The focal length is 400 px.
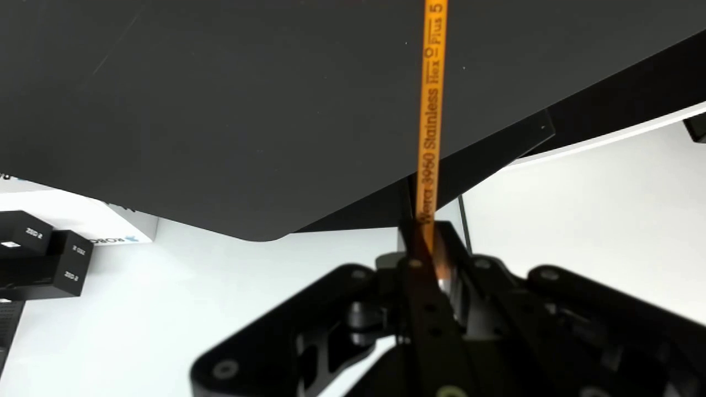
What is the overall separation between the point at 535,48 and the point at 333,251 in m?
0.779

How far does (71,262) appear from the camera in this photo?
101.0 centimetres

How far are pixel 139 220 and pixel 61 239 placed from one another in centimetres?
18.3

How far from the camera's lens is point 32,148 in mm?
514

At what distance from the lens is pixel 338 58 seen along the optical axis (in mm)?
404

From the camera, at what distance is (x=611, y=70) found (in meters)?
0.433

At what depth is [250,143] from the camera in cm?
52.5

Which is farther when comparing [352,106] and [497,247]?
[497,247]

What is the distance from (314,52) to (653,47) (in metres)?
0.340

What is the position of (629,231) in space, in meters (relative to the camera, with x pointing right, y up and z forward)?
(0.702, -0.081, 1.036)

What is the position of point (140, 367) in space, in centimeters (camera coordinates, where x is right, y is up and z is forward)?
(-51.3, -40.0, 96.9)

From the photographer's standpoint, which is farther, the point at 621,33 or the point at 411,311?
the point at 621,33

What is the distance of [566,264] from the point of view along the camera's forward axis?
3.316 feet

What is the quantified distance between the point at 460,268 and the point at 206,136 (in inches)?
17.63

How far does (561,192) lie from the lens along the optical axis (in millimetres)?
1096

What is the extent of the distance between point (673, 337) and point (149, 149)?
559 mm

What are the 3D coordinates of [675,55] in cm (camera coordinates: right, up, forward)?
(72.7, 32.9, 92.1)

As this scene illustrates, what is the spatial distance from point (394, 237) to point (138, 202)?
64.5 cm

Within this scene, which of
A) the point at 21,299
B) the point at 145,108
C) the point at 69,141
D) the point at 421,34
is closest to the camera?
the point at 421,34

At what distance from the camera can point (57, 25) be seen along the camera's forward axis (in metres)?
0.360

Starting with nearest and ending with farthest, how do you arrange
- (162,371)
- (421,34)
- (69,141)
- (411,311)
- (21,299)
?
(411,311), (421,34), (69,141), (162,371), (21,299)

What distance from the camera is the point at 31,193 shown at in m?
0.843

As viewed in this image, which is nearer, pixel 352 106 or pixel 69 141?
pixel 352 106
